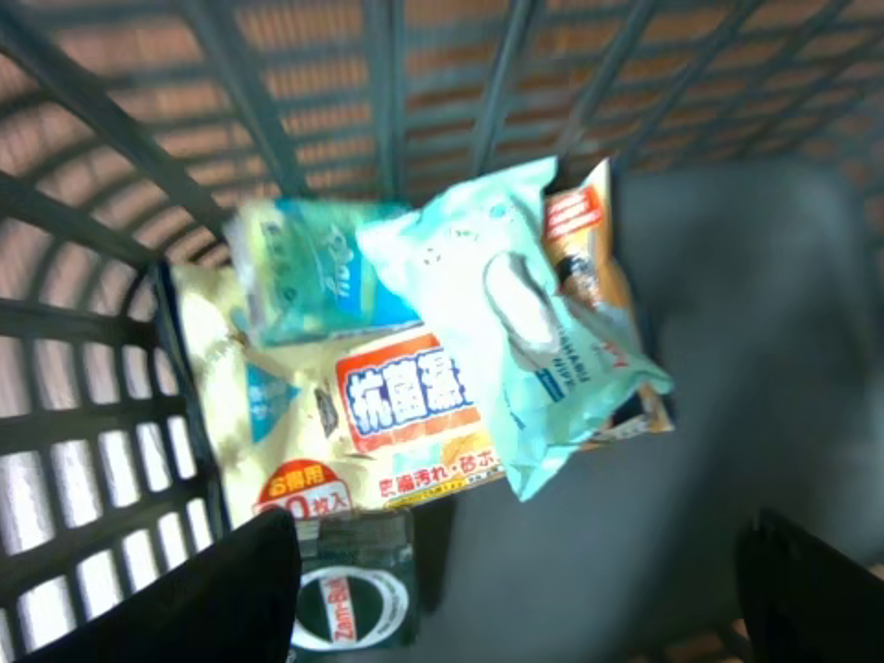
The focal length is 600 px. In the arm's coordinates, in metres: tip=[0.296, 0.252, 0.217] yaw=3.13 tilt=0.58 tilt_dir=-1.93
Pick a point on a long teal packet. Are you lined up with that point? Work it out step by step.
Long teal packet: at (553, 369)
Spot straight below the gripper: (427, 442)
Offset right in the image: about 0.043 m
Offset up in the image: about 0.030 m
Image right, in the arm's axes = (cos(yaw), sin(yaw)) = (cos(3.13), sin(3.13)) = (-1.000, 0.012)
Image up, in the arm's axes = (-sin(yaw), cos(yaw)) = (-0.012, -1.000)
Move = offset right * image right + offset up * image up = 0.043 * (-1.000, 0.012) + 0.030 * (-0.012, -1.000) = (-0.043, -0.029) m
Goal = tip + move = (0.296, 0.252) + (-0.043, -0.029) = (0.253, 0.223) m
Length of the move = sqrt((-0.043)^2 + (-0.029)^2) = 0.052 m
Lined up (within 0.02 m)? 0.052 >= 0.02, so no
